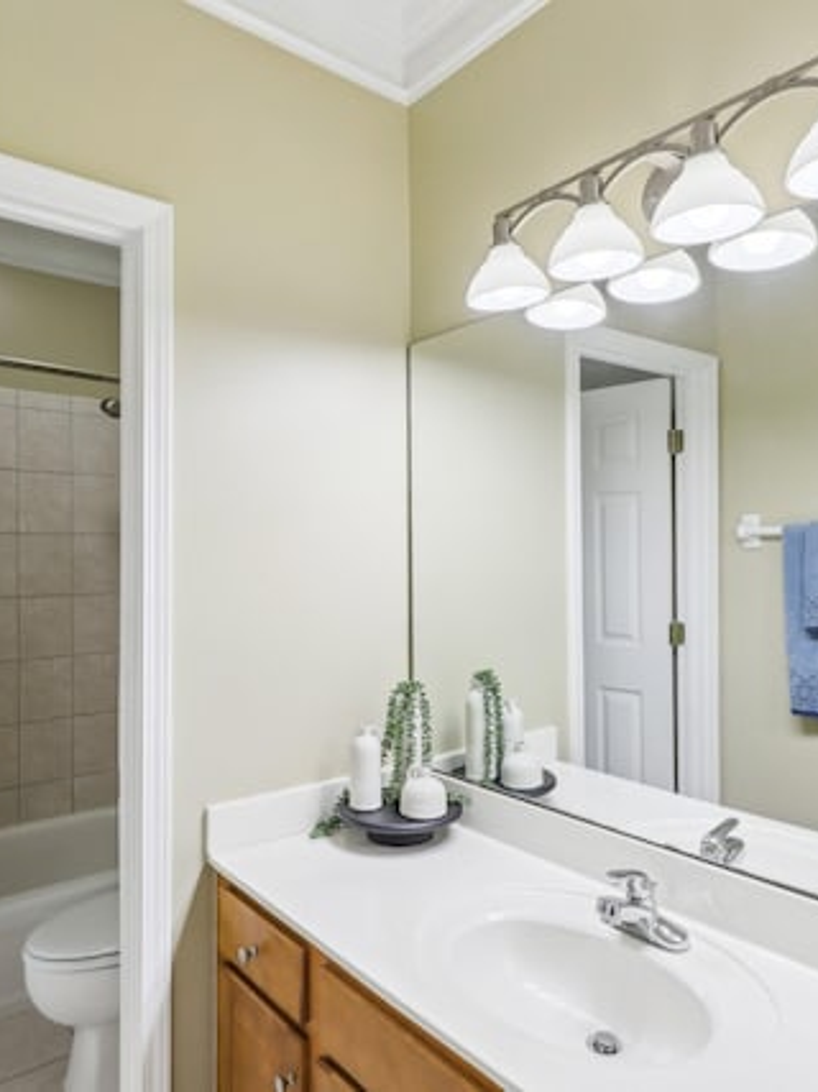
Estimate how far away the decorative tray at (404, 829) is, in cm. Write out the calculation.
Edge pixels: (333, 816), (463, 812)
Actual size ≈ 26.2 cm
Size in pixels = √((463 − 333)² + (816 − 812)²) = 130 px
Focal length ≈ 790 px
Distance = focal length × actual size ÷ size in pixels = 790 × 26.2 ÷ 130 = 159.2 cm
